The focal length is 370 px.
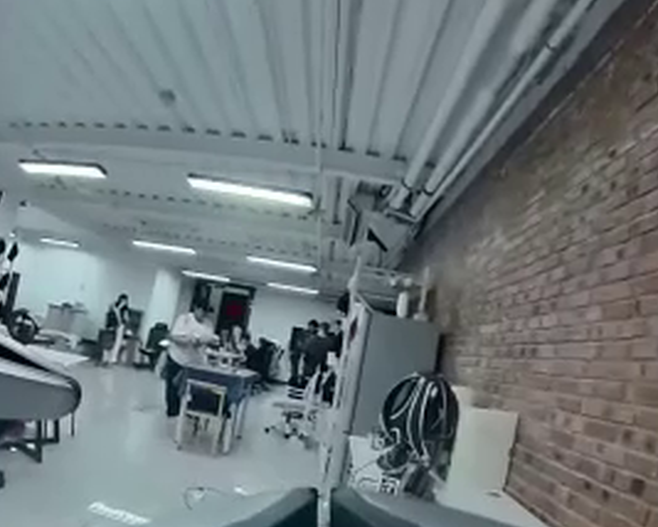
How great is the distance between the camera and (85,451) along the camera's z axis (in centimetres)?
240.8

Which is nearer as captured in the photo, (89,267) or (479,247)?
(479,247)

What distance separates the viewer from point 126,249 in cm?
424.7

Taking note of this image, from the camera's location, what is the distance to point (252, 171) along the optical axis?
3.744 meters

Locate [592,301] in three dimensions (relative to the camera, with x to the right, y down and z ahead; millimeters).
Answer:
(851, 105, 1060)

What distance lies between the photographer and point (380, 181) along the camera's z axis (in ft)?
10.520

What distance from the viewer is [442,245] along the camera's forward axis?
2964 mm

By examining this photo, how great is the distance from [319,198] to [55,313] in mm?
3472

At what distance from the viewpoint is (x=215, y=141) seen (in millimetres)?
3258

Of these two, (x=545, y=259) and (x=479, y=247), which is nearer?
(x=545, y=259)

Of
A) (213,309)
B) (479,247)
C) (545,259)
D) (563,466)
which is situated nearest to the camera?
(563,466)

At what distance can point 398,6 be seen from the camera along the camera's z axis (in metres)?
1.740

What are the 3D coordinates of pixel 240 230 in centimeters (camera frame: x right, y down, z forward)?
(-103.8, -40.1, 435.2)

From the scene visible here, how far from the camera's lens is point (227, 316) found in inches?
173.87

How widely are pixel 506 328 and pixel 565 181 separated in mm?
703

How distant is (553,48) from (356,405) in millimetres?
2185

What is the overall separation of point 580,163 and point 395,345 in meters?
1.547

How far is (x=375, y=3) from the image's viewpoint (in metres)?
1.749

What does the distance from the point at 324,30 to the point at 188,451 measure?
3459 mm

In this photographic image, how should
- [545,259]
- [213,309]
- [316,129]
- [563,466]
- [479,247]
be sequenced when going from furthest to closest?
[213,309] > [316,129] > [479,247] > [545,259] > [563,466]

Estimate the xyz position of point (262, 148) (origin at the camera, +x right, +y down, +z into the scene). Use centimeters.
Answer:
(-57.8, -101.0, 323.6)

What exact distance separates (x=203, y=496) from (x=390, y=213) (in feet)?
9.192

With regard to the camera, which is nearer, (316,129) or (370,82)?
(370,82)
